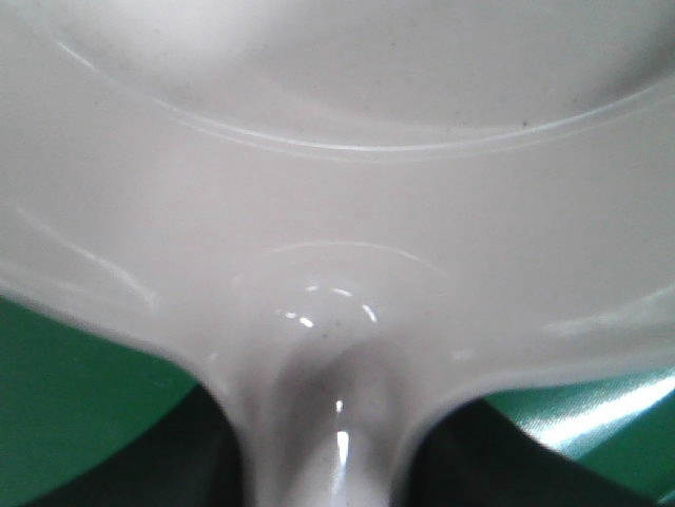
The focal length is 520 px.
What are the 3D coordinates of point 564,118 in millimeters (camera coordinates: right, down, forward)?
(58, -27, 125)

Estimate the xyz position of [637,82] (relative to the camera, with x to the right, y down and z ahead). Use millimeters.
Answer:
(74, -35, 123)

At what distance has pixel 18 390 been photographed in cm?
22.2

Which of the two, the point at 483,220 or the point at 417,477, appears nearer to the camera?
the point at 417,477

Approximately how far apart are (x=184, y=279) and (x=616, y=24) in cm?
11.6

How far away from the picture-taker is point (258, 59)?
0.11m

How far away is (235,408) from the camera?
8.6 centimetres

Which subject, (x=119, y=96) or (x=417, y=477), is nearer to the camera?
(x=417, y=477)

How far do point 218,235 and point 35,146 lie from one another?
4.0cm

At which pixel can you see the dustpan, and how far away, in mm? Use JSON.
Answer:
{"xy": [338, 158], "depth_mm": 114}

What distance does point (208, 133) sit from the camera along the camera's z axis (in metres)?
0.11

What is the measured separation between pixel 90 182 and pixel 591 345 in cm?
11.3

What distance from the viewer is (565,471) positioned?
64 millimetres

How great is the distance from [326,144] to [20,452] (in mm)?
232

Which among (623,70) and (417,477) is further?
(623,70)

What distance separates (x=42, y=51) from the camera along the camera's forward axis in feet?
0.36

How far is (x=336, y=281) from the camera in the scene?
0.10 metres

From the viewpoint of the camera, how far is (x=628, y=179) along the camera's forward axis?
0.357 feet
